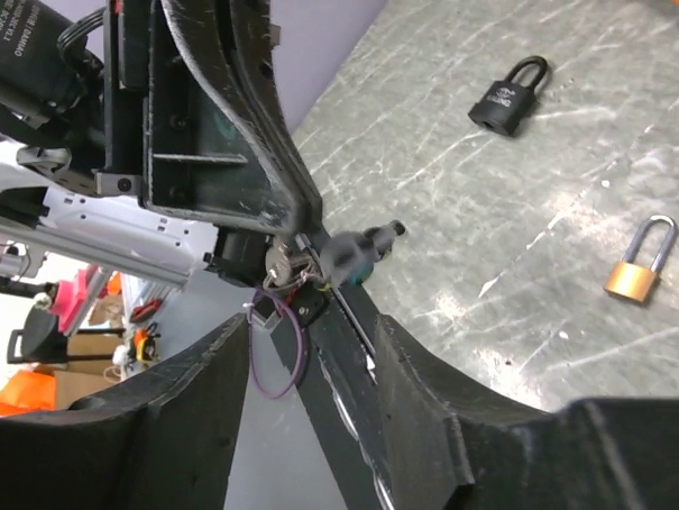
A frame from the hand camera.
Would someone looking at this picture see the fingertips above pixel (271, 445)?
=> Yes.
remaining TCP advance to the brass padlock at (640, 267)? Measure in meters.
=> Still 0.141 meters.
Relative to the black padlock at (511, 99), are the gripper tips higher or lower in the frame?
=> In the frame, the gripper tips appear lower than the black padlock at (511, 99).
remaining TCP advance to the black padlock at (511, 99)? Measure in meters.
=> Still 0.356 meters.
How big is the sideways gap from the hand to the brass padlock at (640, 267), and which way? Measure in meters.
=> About 0.251 meters right.
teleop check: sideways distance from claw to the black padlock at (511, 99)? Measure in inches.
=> Roughly 7.8 inches right for the black padlock at (511, 99).
